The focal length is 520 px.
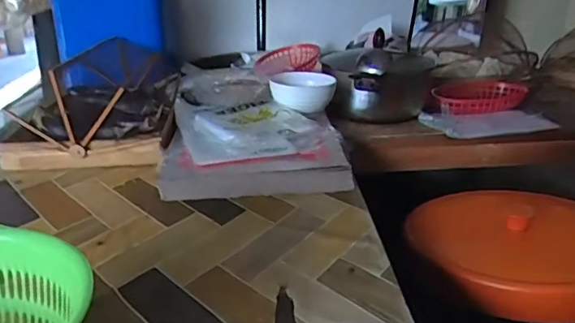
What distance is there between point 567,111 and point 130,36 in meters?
0.94

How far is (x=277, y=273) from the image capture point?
0.55 metres

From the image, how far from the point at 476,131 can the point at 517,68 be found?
0.50 meters

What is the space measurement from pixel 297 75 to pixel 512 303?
1.844 ft

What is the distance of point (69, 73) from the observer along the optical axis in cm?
114.1

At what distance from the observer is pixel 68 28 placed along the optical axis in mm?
1120

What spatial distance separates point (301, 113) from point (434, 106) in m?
0.28

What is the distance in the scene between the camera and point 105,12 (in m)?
1.09

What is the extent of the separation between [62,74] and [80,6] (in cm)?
16.4

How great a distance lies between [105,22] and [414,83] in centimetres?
65.9

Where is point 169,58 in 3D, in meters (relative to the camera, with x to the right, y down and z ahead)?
(-0.274, -0.240, 1.198)

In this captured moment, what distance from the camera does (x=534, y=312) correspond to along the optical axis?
2.154 feet

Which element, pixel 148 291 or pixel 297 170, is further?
pixel 297 170

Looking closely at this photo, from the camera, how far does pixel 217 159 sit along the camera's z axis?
0.78 metres

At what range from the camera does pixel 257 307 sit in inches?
19.95

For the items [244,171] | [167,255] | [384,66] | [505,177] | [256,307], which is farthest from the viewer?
[505,177]

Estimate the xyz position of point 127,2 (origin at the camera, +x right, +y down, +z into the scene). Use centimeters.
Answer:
(-33.0, -33.0, 106.9)

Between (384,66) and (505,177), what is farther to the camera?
(505,177)

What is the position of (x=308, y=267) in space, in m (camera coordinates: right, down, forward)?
(0.023, 0.118, 0.576)

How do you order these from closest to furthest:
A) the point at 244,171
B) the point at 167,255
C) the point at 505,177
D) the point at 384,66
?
the point at 167,255 < the point at 244,171 < the point at 384,66 < the point at 505,177

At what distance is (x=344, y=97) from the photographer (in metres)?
1.00

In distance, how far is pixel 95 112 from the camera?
931mm

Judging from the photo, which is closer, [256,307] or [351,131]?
[256,307]
